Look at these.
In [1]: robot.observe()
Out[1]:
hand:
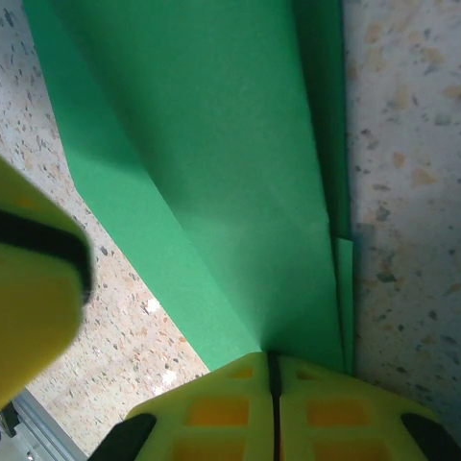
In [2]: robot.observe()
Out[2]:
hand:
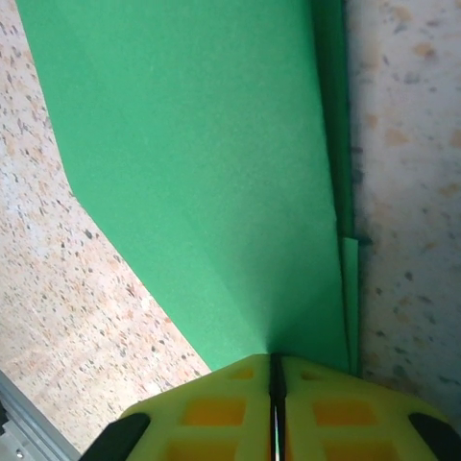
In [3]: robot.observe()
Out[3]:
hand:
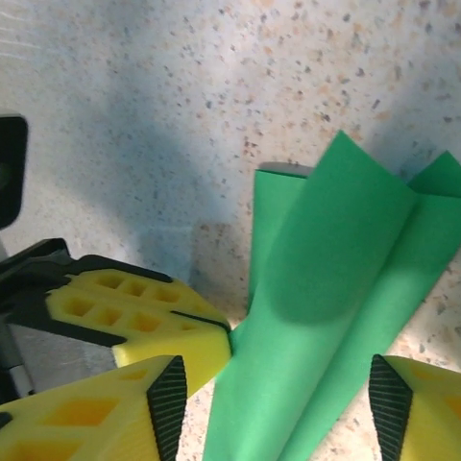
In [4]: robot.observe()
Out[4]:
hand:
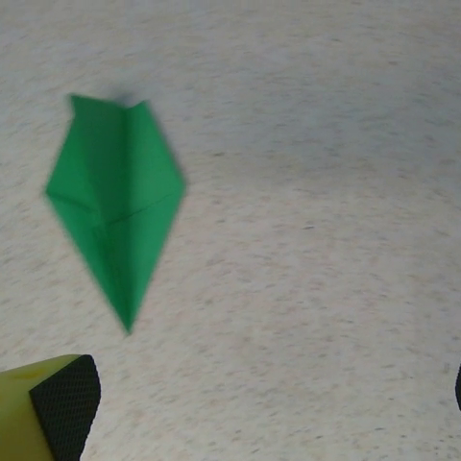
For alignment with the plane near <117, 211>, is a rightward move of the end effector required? no
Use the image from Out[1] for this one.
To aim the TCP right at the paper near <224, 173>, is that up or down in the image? up
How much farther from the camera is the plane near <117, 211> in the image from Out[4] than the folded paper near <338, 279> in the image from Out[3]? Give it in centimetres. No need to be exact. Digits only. 21
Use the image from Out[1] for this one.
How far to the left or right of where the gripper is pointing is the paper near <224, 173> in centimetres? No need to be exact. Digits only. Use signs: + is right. -1
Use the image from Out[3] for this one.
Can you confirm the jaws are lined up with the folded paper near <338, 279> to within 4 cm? yes
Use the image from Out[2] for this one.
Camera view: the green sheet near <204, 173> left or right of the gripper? left
